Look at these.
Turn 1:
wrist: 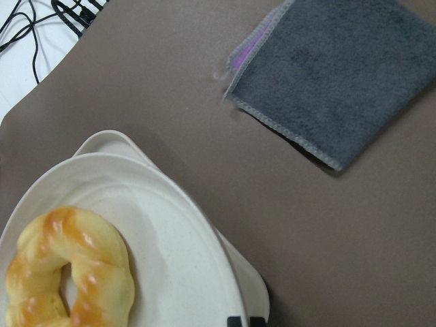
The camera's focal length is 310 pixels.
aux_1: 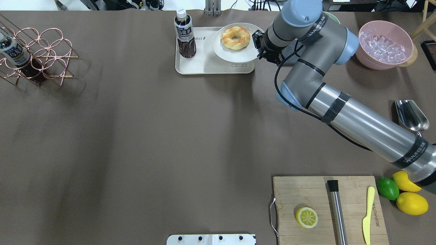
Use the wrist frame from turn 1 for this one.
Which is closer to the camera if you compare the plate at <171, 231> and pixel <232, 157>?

The plate at <171, 231>.

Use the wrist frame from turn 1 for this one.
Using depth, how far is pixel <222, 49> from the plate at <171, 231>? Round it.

17 centimeters.

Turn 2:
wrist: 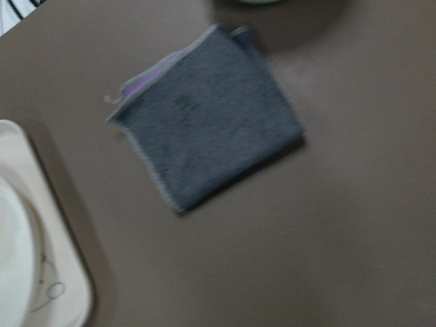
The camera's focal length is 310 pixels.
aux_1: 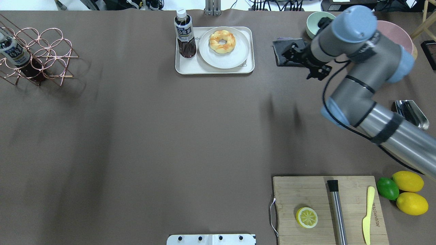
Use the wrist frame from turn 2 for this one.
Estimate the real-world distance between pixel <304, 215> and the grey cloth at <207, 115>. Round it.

11 centimeters.

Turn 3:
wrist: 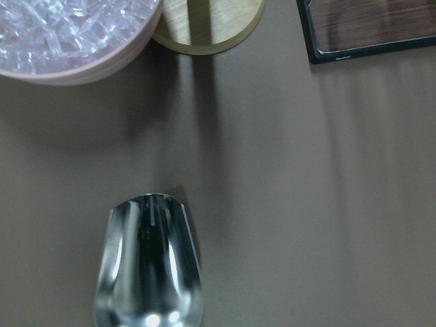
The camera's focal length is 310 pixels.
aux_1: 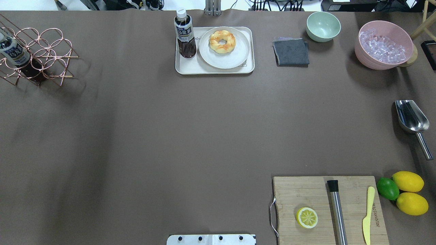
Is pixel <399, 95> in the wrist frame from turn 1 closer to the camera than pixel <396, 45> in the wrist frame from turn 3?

Yes.

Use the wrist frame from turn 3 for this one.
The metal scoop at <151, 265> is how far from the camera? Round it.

30 centimeters.

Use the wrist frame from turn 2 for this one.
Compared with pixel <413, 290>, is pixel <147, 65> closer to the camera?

No.

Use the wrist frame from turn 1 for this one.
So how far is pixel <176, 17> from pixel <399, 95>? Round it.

20 centimeters.

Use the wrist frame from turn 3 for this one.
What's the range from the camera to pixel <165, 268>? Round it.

30 centimeters.

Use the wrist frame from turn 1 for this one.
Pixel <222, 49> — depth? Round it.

28 centimeters.

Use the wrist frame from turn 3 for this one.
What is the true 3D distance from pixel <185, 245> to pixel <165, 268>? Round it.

3 centimeters.

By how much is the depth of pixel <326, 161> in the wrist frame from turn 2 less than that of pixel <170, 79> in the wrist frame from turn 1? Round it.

5 centimeters.

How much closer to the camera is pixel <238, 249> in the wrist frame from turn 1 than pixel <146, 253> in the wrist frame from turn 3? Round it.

4 centimeters.

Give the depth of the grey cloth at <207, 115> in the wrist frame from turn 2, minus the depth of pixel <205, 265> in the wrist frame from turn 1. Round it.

8 centimeters.

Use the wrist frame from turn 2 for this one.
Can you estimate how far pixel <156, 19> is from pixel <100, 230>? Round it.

21 centimeters.

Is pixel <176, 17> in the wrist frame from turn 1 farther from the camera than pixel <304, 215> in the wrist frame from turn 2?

Yes.

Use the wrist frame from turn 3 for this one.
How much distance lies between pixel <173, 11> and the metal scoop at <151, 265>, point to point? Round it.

27 centimeters.

